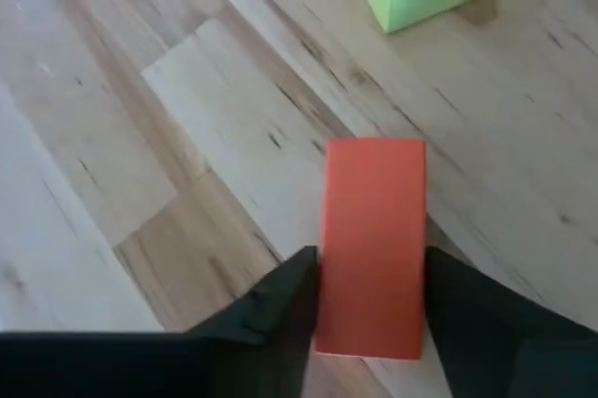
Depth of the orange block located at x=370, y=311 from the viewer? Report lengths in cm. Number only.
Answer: 9.2
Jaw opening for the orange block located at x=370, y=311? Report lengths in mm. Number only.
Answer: 26
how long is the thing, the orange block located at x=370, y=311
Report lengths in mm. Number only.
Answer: 57
